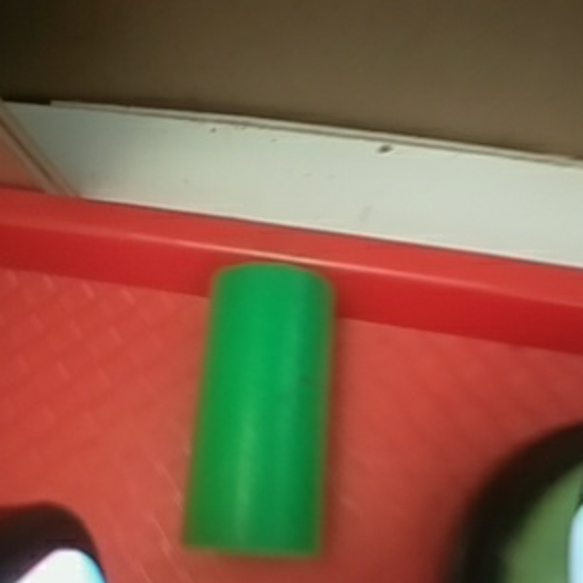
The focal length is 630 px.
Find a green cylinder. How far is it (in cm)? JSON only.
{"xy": [260, 423], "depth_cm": 13.1}
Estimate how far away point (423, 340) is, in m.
0.167
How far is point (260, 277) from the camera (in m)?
0.142
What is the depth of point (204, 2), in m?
0.158
